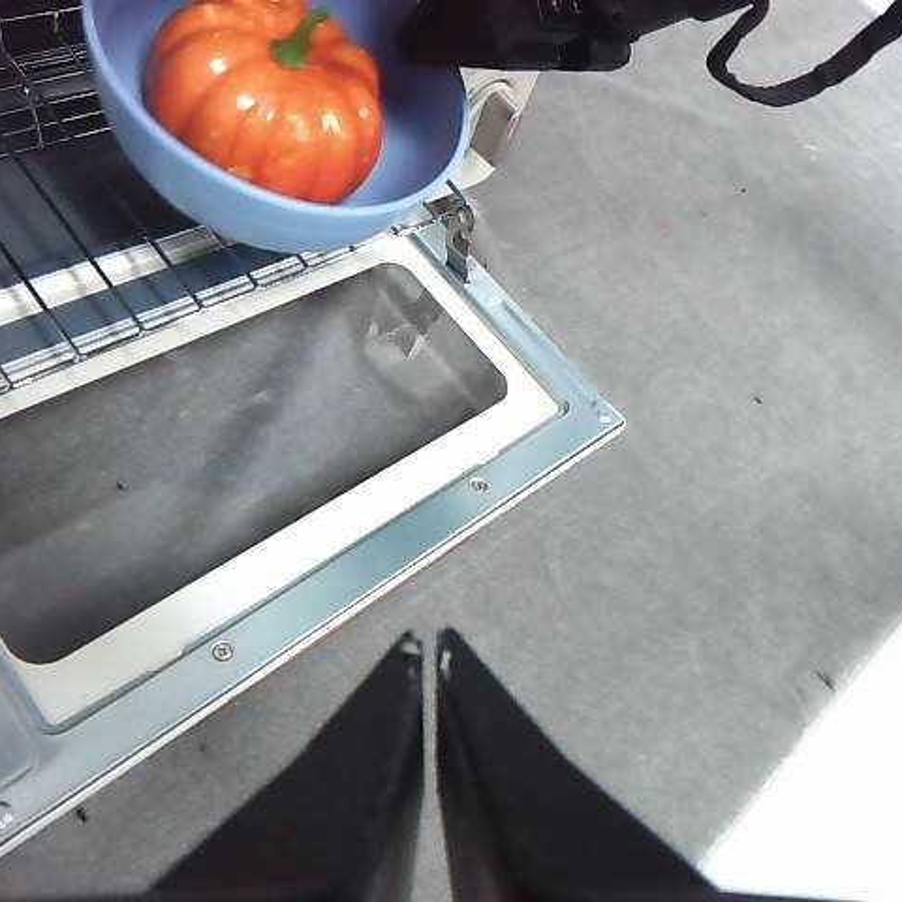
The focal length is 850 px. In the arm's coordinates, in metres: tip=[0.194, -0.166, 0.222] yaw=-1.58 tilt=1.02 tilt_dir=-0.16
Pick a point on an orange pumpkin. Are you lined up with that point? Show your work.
Orange pumpkin: pixel (260, 83)
Spot straight below the gripper: (285, 879)
Offset right in the picture ≈ -0.048 m
Offset up in the picture ≈ 0.211 m
Picture right, in the arm's axes = (cos(yaw), sin(yaw)) = (cos(-1.58), sin(-1.58)) = (-0.009, -1.000)
Picture up, in the arm's axes = (-sin(yaw), cos(yaw)) = (1.000, -0.009)
Move = offset right * picture right + offset up * picture up = -0.048 * (-0.009, -1.000) + 0.211 * (1.000, -0.009) = (0.211, 0.046) m
New position = tip + move = (0.194, -0.166) + (0.211, 0.046) = (0.405, -0.120) m
Distance to move = sqrt(0.211^2 + 0.046^2) = 0.216 m
Lined up (within 0.02 m)? 0.216 >= 0.02, so no
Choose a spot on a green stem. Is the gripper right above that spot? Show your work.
Green stem: pixel (290, 47)
Spot straight below the gripper: (285, 879)
Offset right in the picture ≈ -0.040 m
Offset up in the picture ≈ 0.227 m
Picture right, in the arm's axes = (cos(yaw), sin(yaw)) = (cos(-1.58), sin(-1.58)) = (-0.009, -1.000)
Picture up, in the arm's axes = (-sin(yaw), cos(yaw)) = (1.000, -0.009)
Move = offset right * picture right + offset up * picture up = -0.040 * (-0.009, -1.000) + 0.227 * (1.000, -0.009) = (0.227, 0.038) m
New position = tip + move = (0.194, -0.166) + (0.227, 0.038) = (0.421, -0.128) m
Distance to move = sqrt(0.227^2 + 0.038^2) = 0.230 m
Lined up (within 0.02 m)? 0.230 >= 0.02, so no
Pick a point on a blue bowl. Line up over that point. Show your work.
Blue bowl: pixel (423, 98)
Spot straight below the gripper: (285, 879)
Offset right in the picture ≈ 0.013 m
Offset up in the picture ≈ 0.259 m
Picture right, in the arm's axes = (cos(yaw), sin(yaw)) = (cos(-1.58), sin(-1.58)) = (-0.009, -1.000)
Picture up, in the arm's axes = (-sin(yaw), cos(yaw)) = (1.000, -0.009)
Move = offset right * picture right + offset up * picture up = 0.013 * (-0.009, -1.000) + 0.259 * (1.000, -0.009) = (0.259, -0.015) m
New position = tip + move = (0.194, -0.166) + (0.259, -0.015) = (0.453, -0.181) m
Distance to move = sqrt(0.259^2 + (-0.015)^2) = 0.259 m
Lined up before the move (within 0.02 m)? 0.259 >= 0.02, so no
